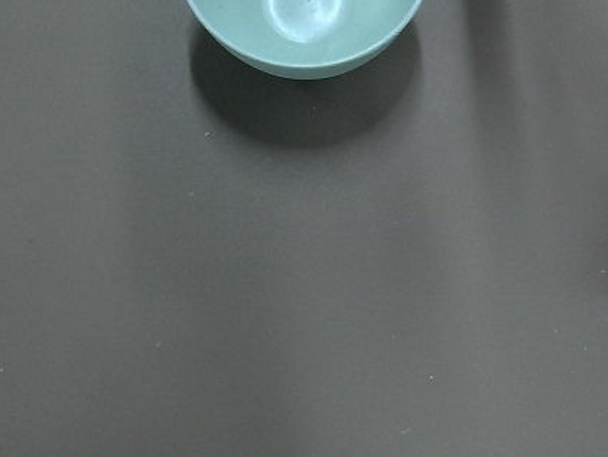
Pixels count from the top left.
The depth of pixel (123,252) is 38.2 cm.
Going straight from pixel (524,22) to pixel (67,216) covers 29.0 cm.
Judging by eye, pixel (176,433) is 36.1 cm from the camera.
Seen from the camera, pixel (67,216) lies at a depth of 38.7 cm.
Along the camera's viewing axis, pixel (494,275) is 37.2 cm out.
The distance from the camera to pixel (588,336) is 36.3 cm.
The z-distance from the camera to pixel (507,224) is 37.7 cm.
Pixel (524,22) lies at roughly 40.0 cm from the camera.
